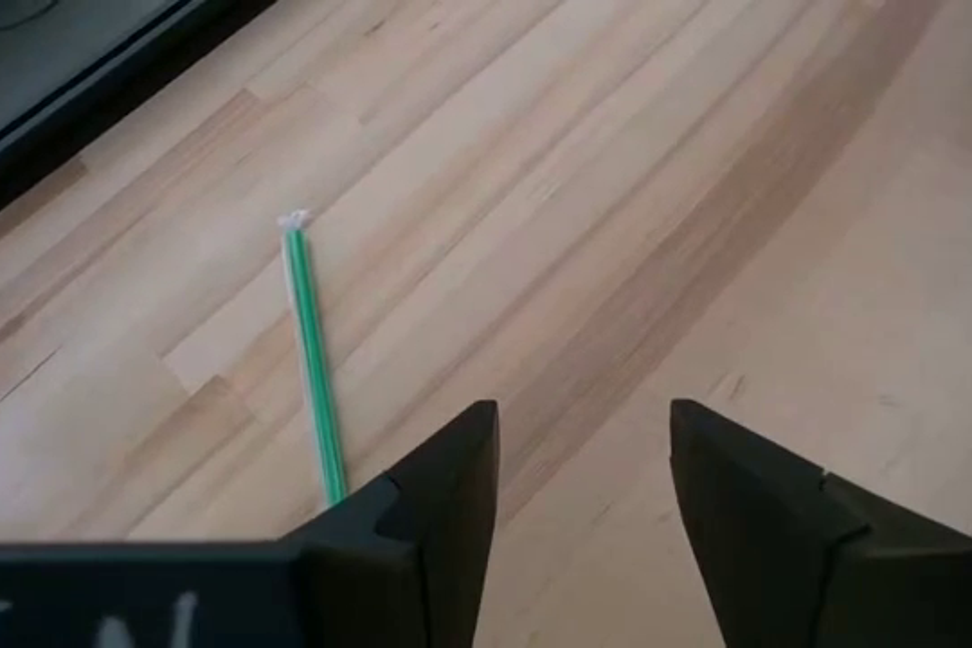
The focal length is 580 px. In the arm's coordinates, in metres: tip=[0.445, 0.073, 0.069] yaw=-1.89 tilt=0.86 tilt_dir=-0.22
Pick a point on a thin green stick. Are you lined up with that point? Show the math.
Thin green stick: at (297, 260)
Where the gripper would land if it went straight down: (599, 510)
Gap right in the image ≈ -0.110 m
Gap up in the image ≈ 0.094 m
Image right, in the arm's axes = (cos(yaw), sin(yaw)) = (cos(-1.89), sin(-1.89)) = (-0.314, -0.949)
Image up, in the arm's axes = (-sin(yaw), cos(yaw)) = (0.949, -0.314)
Move = gap right * image right + gap up * image up = -0.110 * (-0.314, -0.949) + 0.094 * (0.949, -0.314) = (0.124, 0.075) m
Goal = tip + move = (0.445, 0.073) + (0.124, 0.075) = (0.569, 0.148) m
Distance to move = sqrt(0.124^2 + 0.075^2) = 0.145 m
Lined up (within 0.02 m)? 0.145 >= 0.02, so no
